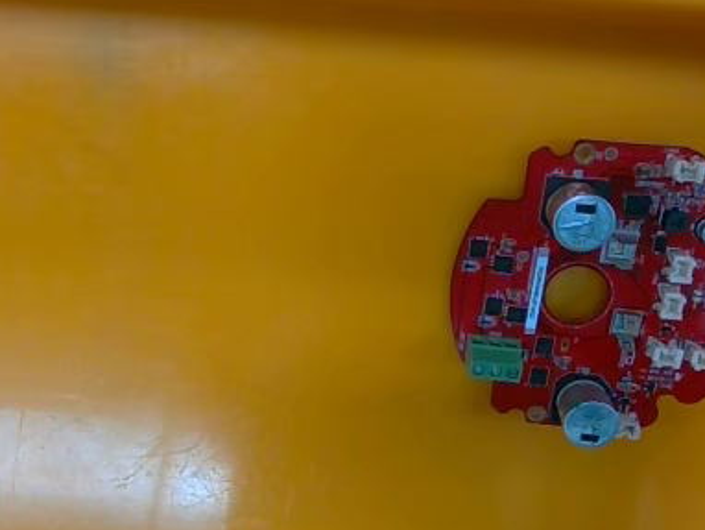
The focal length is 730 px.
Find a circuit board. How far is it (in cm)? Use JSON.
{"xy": [680, 300], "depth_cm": 20.7}
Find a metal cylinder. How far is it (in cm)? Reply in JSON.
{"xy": [585, 414], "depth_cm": 21.4}
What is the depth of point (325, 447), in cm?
24.6
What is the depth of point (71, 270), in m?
0.222
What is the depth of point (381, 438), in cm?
24.5
